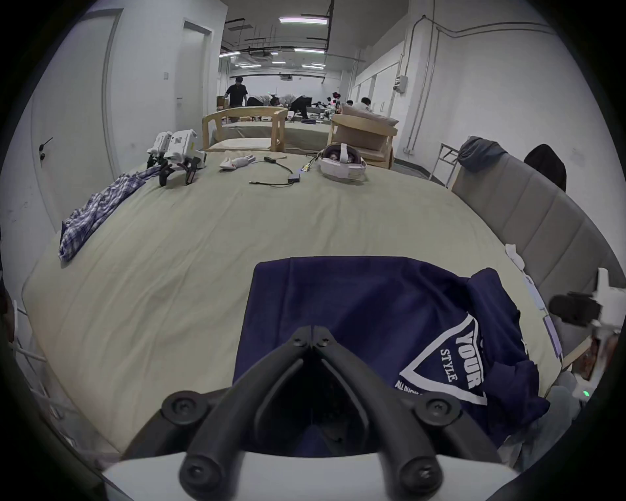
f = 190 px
How far back from the lens is the spot at 221,139, in cm? Digits only.
122.8
How much distance separates the camera from the spot at 431,369, in cm? Digits only.
18.9
Tell me which of the spot at 234,197 and the spot at 444,316 sits nearer to the lens.
spot at 444,316
Check which of the spot at 382,103 and the spot at 307,126 is farther from the camera.
spot at 382,103
Kindly provide the distance between the spot at 431,369 and the spot at 444,316. I need it in cm. Digits only.
10.0
Depth of the spot at 212,274 from the viewer, in cm? Digits only.
28.1
